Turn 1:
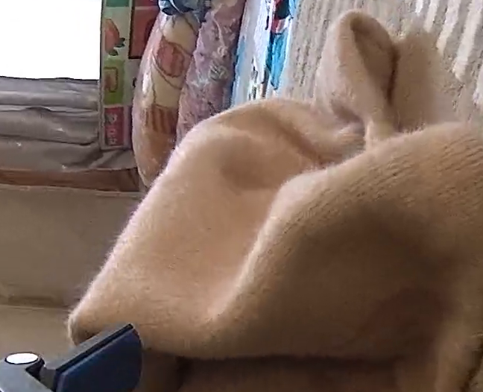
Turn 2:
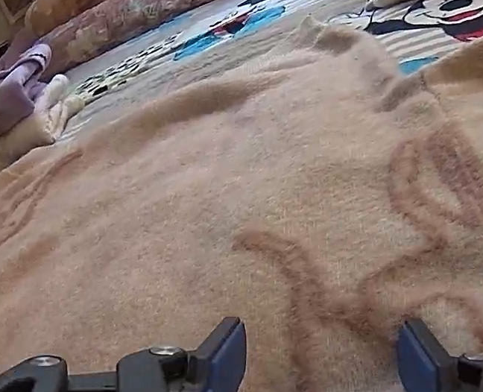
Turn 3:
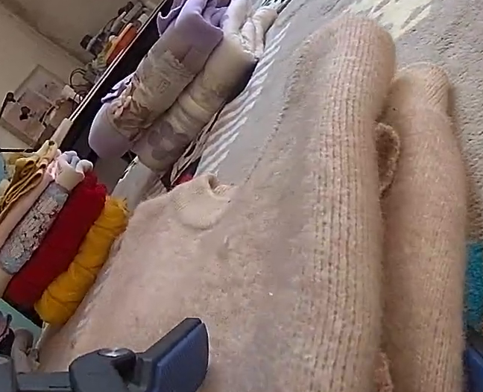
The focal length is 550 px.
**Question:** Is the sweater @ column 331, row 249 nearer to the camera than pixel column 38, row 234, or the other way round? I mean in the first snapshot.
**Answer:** sweater @ column 331, row 249

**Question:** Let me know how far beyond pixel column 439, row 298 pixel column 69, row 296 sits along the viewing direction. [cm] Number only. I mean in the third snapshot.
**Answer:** 60.8

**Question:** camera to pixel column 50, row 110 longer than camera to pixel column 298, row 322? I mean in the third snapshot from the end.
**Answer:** Yes

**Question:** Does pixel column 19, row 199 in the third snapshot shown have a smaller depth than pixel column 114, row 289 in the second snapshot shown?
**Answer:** No

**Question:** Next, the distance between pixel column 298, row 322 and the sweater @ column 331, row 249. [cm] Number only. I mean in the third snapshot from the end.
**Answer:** 2.6

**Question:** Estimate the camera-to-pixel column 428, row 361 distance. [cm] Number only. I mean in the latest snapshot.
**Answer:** 10.6

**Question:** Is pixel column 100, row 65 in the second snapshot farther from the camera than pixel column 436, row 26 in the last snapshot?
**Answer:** Yes

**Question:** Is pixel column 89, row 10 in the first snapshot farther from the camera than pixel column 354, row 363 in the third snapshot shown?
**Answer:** Yes

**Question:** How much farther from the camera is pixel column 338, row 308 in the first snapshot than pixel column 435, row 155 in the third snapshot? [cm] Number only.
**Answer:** 2.3

